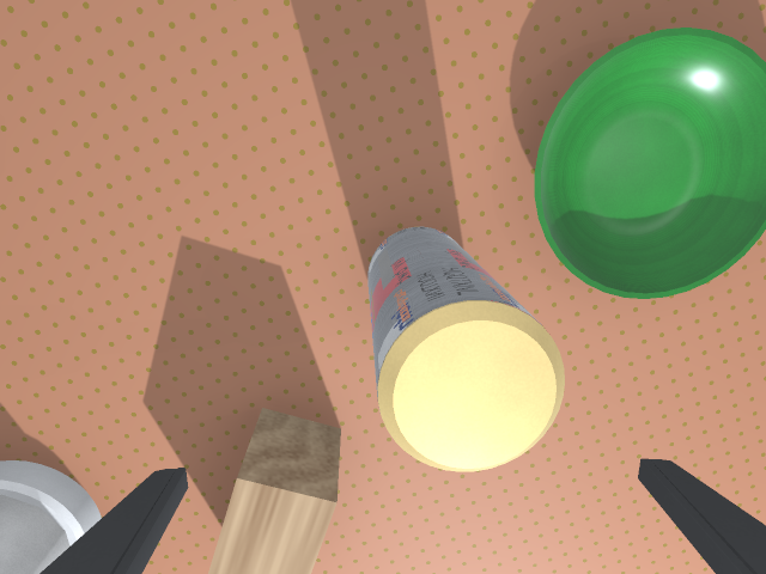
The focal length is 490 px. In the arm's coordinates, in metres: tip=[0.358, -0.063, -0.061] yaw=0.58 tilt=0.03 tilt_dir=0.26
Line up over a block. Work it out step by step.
Block: at (280, 498)
Spot straight below the gripper: (407, 427)
Offset right in the image ≈ -0.050 m
Offset up in the image ≈ -0.080 m
Image right, in the arm's axes = (cos(yaw), sin(yaw)) = (cos(0.58), sin(0.58)) = (0.836, 0.548)
Image up, in the arm's axes = (-sin(yaw), cos(yaw)) = (-0.548, 0.836)
Move = offset right * image right + offset up * image up = -0.050 * (0.836, 0.548) + (-0.080) * (-0.548, 0.836) = (0.002, -0.094) m
New position = tip + move = (0.358, -0.063) + (0.002, -0.094) = (0.360, -0.157) m
Length of the move = sqrt(0.002^2 + (-0.094)^2) = 0.094 m
Lined up already (within 0.02 m)? 0.094 >= 0.02, so no
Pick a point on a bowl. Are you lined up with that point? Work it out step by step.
Bowl: at (657, 164)
Spot straight below the gripper: (407, 427)
Offset right in the image ≈ 0.140 m
Offset up in the image ≈ 0.065 m
Image right, in the arm's axes = (cos(yaw), sin(yaw)) = (cos(0.58), sin(0.58)) = (0.836, 0.548)
Image up, in the arm's axes = (-sin(yaw), cos(yaw)) = (-0.548, 0.836)
Move = offset right * image right + offset up * image up = 0.140 * (0.836, 0.548) + 0.065 * (-0.548, 0.836) = (0.081, 0.131) m
New position = tip + move = (0.358, -0.063) + (0.081, 0.131) = (0.439, 0.068) m
Length of the move = sqrt(0.081^2 + 0.131^2) = 0.154 m
Lined up (within 0.02 m)? 0.154 >= 0.02, so no
